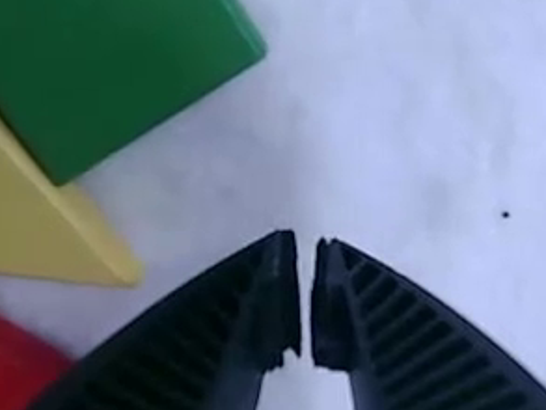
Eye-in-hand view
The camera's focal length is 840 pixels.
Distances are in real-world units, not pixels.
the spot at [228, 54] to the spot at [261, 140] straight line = 17 mm.
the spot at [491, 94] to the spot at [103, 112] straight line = 57 mm.
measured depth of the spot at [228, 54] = 116 mm.
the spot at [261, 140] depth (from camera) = 129 mm.
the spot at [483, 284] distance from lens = 135 mm.
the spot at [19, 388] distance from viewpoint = 133 mm.
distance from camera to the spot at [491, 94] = 125 mm.
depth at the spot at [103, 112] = 119 mm.
